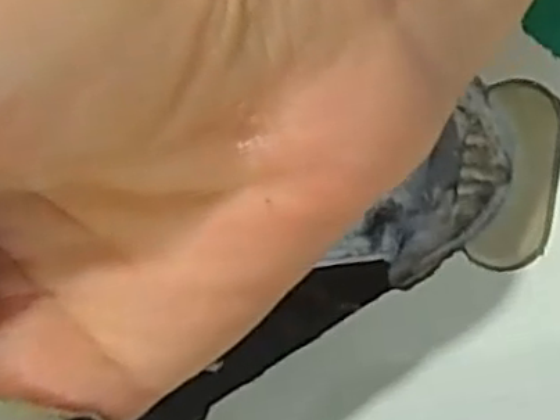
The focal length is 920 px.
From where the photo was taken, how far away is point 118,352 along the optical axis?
0.141m

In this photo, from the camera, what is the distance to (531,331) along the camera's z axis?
7.06 inches

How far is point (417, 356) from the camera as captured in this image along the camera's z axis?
18.1 centimetres

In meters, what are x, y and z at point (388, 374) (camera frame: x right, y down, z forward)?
(0.022, 0.032, 0.181)

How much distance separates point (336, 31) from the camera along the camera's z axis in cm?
12.3

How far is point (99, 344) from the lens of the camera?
140mm

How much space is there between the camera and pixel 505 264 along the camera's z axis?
0.183 metres

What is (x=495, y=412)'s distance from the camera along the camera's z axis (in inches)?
6.97

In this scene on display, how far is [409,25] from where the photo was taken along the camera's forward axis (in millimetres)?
129

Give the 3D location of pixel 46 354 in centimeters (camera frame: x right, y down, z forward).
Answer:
(-3.2, 2.0, 13.9)

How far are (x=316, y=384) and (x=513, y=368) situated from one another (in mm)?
39

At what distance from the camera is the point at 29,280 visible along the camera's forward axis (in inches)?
5.60

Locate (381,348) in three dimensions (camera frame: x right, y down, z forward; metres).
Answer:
(0.021, 0.027, 0.182)

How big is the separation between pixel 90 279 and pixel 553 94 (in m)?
0.106
